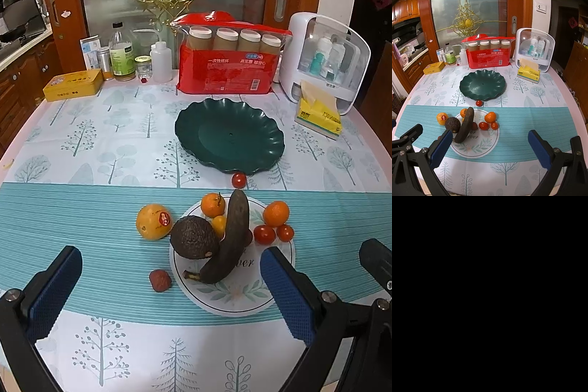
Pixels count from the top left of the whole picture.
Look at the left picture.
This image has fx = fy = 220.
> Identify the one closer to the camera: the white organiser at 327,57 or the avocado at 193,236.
The avocado is nearer the lens.
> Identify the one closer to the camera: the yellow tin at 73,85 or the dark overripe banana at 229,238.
The dark overripe banana is nearer the lens.
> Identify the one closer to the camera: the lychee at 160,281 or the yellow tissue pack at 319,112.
The lychee is nearer the lens.
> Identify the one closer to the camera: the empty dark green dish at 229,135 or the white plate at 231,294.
The white plate is nearer the lens.
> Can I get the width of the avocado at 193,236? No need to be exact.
Just about 6 centimeters.
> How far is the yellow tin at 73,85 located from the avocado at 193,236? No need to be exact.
Looks like 57 centimeters.
